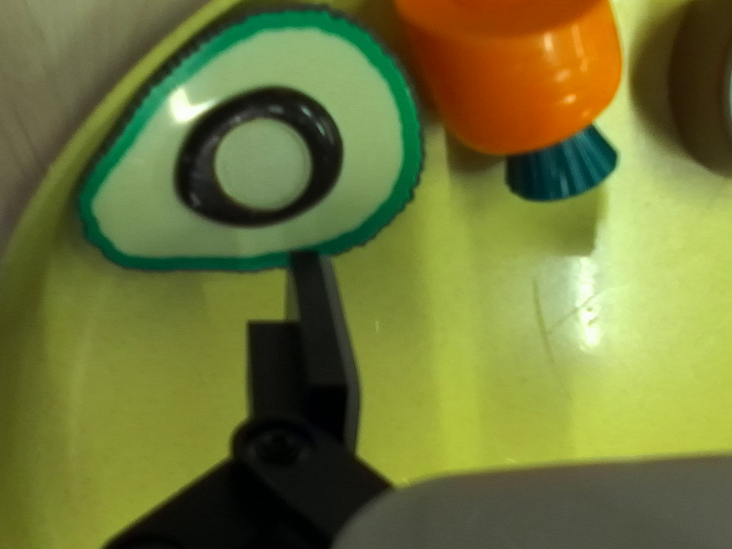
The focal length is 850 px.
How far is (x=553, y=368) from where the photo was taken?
21.2 cm

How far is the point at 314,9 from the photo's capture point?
0.146m

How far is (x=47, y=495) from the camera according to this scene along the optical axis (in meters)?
0.191

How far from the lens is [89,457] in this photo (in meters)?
0.193

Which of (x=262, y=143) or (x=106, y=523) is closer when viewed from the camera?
(x=262, y=143)

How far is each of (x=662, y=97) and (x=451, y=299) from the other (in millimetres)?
62

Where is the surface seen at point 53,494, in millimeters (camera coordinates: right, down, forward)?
(-74, 53, 192)

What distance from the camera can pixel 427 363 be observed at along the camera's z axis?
0.204 metres

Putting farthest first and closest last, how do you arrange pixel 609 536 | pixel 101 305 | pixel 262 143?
pixel 101 305 > pixel 262 143 > pixel 609 536

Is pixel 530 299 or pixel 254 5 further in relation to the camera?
pixel 530 299

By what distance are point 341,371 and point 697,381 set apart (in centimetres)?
13.7

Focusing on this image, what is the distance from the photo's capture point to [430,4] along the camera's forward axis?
156mm

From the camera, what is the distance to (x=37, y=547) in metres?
0.191

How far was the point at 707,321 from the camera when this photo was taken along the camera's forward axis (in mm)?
216

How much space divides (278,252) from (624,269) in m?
0.086

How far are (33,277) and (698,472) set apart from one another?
0.419 ft

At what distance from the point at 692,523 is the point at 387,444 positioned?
0.135 metres

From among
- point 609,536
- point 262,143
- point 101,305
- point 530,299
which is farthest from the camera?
point 530,299

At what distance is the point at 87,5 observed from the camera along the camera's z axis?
0.164 m

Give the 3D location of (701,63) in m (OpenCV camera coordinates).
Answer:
(0.066, -0.042, 0.184)

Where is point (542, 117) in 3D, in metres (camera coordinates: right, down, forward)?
(0.031, -0.028, 0.159)

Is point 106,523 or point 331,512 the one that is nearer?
point 331,512

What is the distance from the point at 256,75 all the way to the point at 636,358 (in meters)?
0.120
